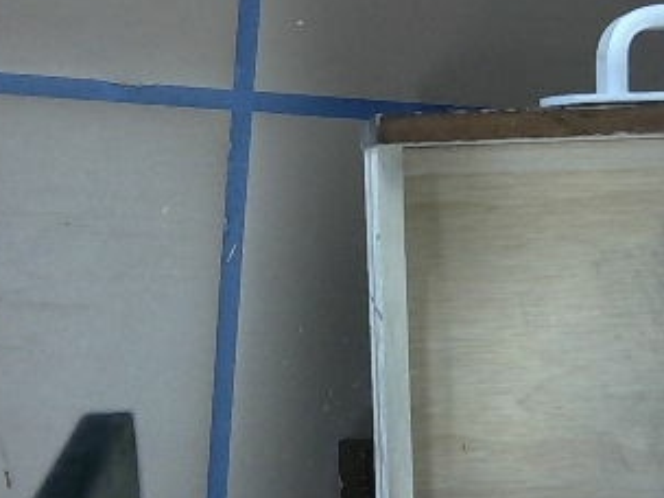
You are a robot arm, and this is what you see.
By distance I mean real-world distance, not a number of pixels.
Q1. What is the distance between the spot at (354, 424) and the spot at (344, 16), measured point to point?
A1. ~20.0 cm

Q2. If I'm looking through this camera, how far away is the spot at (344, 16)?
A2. Roughly 47.1 cm.

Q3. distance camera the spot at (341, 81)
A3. Approximately 47.8 cm.

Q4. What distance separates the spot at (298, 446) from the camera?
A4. Maybe 51.4 cm.

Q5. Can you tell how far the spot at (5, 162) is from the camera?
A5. The camera is 48.2 cm from the spot at (5, 162).

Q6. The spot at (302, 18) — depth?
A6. 47.1 cm or so.

